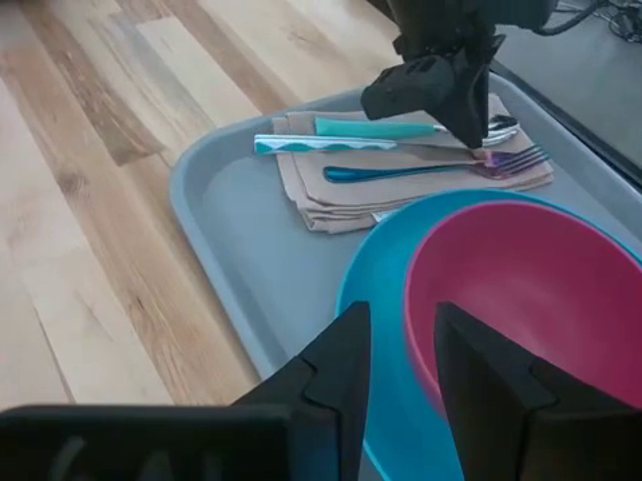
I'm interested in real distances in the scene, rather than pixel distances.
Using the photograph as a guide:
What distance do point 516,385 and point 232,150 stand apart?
1.098ft

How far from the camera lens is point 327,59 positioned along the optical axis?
46.9 centimetres

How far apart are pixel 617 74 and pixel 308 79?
2380 millimetres

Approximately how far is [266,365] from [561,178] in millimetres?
316

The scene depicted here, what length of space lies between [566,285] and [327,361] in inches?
9.52

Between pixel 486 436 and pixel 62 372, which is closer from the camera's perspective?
pixel 486 436

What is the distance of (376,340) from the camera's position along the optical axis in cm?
27.6

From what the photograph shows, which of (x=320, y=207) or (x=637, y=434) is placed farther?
(x=320, y=207)

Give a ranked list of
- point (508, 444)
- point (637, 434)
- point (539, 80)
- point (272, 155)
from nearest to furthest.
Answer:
point (637, 434)
point (508, 444)
point (272, 155)
point (539, 80)

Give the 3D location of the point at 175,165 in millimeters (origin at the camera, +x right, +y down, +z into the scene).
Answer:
(-118, -62, 368)

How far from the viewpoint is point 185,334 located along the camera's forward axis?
0.287 metres

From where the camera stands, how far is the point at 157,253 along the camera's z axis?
32.0 centimetres

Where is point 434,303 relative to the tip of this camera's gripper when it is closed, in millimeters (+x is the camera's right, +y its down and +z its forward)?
(47, 19, 149)

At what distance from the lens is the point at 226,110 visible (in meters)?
0.410

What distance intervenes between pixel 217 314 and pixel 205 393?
0.169 feet

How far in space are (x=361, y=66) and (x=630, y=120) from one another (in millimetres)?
2041

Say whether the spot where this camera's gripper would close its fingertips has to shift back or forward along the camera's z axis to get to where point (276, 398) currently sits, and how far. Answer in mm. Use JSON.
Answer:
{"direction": "back", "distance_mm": 46}

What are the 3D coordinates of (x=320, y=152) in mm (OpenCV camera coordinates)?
(0, -77, 384)

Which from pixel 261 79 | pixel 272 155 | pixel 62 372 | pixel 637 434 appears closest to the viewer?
pixel 637 434

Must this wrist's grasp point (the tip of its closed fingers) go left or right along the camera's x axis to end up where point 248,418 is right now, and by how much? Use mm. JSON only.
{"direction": "left", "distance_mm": 27}

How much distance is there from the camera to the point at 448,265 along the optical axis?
10.19 inches

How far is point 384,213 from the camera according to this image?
34.7 centimetres

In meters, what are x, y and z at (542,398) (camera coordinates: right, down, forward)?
(0.031, 0.022, 0.058)

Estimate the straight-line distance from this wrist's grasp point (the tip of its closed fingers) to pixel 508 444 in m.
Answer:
0.047

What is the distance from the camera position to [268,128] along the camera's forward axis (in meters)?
0.377

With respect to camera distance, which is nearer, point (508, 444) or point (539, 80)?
point (508, 444)

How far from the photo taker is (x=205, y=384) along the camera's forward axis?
27.0 centimetres
